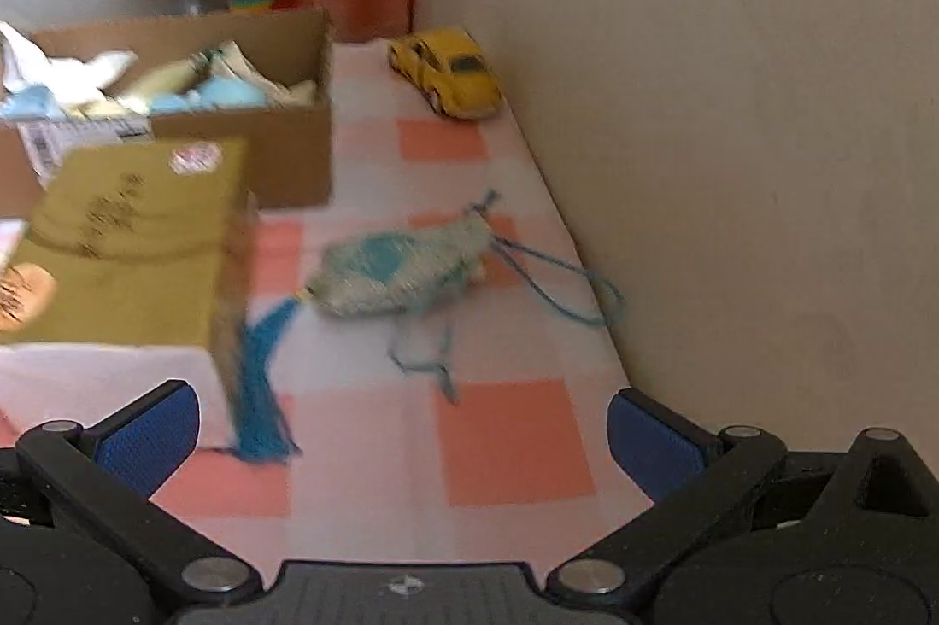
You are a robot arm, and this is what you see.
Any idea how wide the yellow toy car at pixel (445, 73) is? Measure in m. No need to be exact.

About 0.05 metres across.

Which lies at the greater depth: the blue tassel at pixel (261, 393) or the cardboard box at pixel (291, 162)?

Farther: the cardboard box

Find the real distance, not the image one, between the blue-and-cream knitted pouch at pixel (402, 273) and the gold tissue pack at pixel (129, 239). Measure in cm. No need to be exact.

approx 11 centimetres

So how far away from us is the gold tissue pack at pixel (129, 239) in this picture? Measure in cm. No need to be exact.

Close to 23 centimetres.

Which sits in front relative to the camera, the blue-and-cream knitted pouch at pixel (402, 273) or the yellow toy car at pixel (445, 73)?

Pretty sure it's the blue-and-cream knitted pouch.

